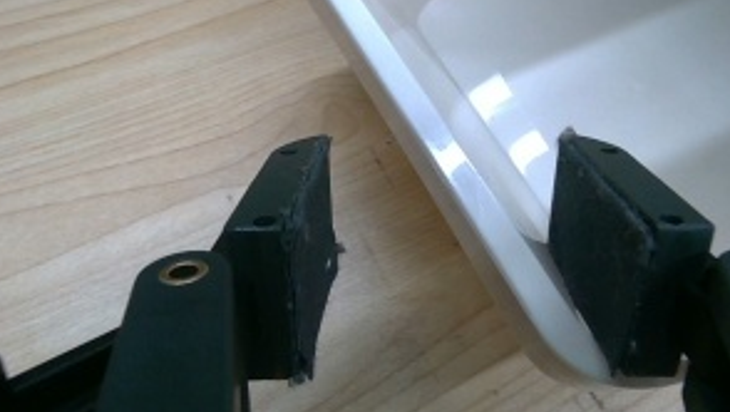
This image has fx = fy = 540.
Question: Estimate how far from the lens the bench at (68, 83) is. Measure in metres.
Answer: 0.178 m.

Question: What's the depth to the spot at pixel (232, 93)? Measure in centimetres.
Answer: 17.6 cm.

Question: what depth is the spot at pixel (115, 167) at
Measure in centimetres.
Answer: 16.4 cm.

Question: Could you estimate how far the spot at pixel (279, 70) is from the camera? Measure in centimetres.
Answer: 18.0 cm.

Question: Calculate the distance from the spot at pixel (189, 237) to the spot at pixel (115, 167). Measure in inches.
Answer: 1.3 in.

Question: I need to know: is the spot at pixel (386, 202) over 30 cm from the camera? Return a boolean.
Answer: False

